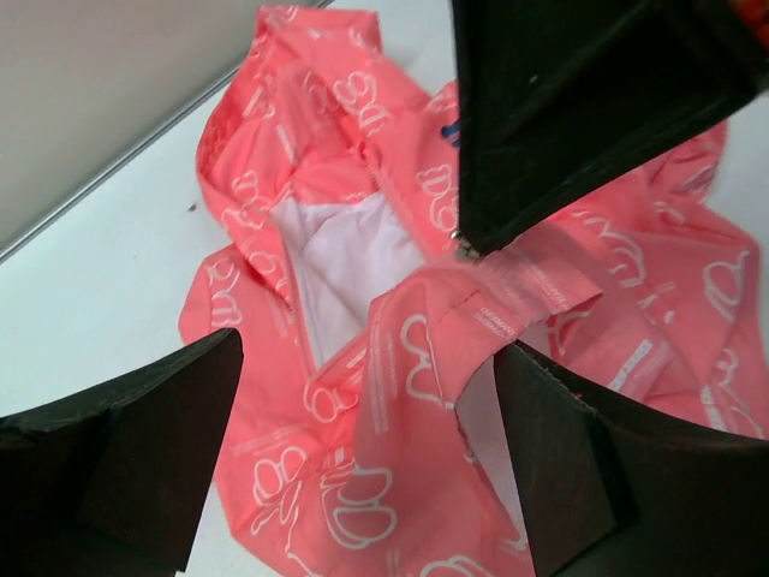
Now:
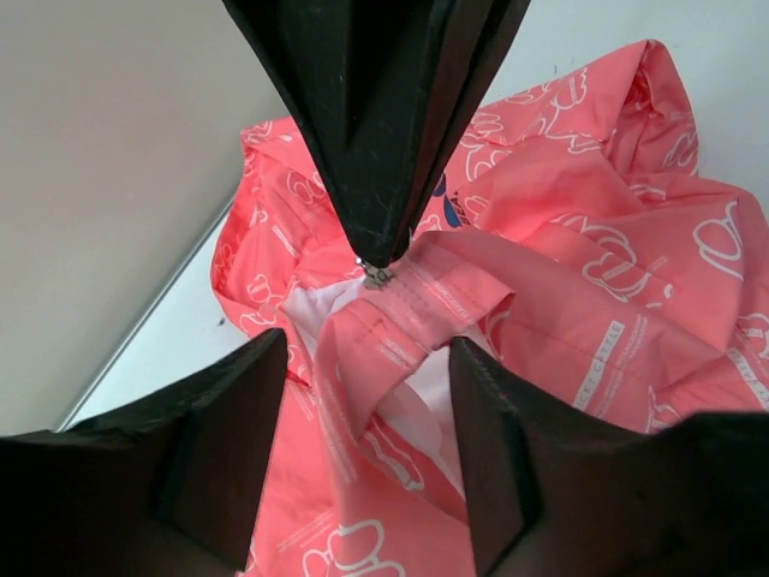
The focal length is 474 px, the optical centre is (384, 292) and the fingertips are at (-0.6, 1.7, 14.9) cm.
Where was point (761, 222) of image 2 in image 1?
[757, 276]
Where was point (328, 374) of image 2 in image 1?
[393, 329]
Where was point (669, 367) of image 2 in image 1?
[661, 385]
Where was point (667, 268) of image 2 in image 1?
[672, 295]
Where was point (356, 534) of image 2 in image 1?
[367, 477]
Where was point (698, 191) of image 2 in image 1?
[715, 229]
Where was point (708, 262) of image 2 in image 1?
[709, 300]
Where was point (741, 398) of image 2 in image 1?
[696, 418]
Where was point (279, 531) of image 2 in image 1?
[235, 436]
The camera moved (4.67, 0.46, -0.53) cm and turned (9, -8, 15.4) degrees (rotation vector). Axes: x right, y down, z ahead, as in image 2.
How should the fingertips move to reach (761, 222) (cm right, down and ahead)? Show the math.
Same point in image 1: (757, 276)
Lens distortion: small
With the camera's turn undone = (757, 276) rotated by (-9, 8, -15.4) degrees = (862, 232)
Parallax in x = 862 − 761 = 101 px
Pixels from centre = 862 − 384 = 478 px
Depth = (focal length × move right − pixels from centre × move ahead) / parallax = (474 × 4.67 − 478 × (-0.53)) / 101 = (2213.58 − (-253.34)) / 101 = 2466.92 / 101 = 24.4 cm
Right of the camera ≈ 19.7 cm
Down from the camera ≈ -3.7 cm
Offset = (right, down, depth) − fingertips = (19.7, -3.7, 24.4) − (-0.6, 1.7, 14.9) = (20.3, -5.4, 9.5) cm
Would the fingertips close on that exact spot? no
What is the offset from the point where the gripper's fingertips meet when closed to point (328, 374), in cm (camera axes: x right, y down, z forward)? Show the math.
Same point in image 1: (393, 329)
Lens distortion: small
With the camera's turn undone = (393, 329) rotated by (-9, 8, -15.4) degrees = (480, 393)
Parallax in x = 480 − 328 = 152 px
Pixels from centre = 480 − 384 = 96 px
Depth = (focal length × move right − pixels from centre × move ahead) / parallax = (474 × 4.67 − 96 × (-0.53)) / 152 = (2213.58 − (-50.88)) / 152 = 2264.46 / 152 = 14.9 cm
Right of the camera = (x − centre x) × depth / focal length = (328 − 384) × 14.9 / 474 = -1.8 cm
Down from the camera = (y − centre y) × depth / focal length = (374 − 292) × 14.9 / 474 = 2.6 cm
Offset = (right, down, depth) − fingertips = (-1.8, 2.6, 14.9) − (-0.6, 1.7, 14.9) = (-1.2, 0.9, 0.0) cm
Would the fingertips close on that exact spot? yes
